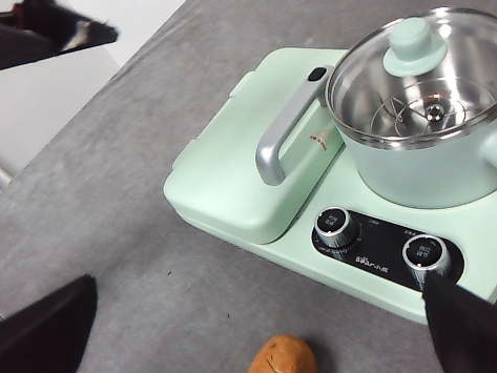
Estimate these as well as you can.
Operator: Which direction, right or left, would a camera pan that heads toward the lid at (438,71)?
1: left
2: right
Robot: 2
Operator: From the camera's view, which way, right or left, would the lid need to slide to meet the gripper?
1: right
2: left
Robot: 2
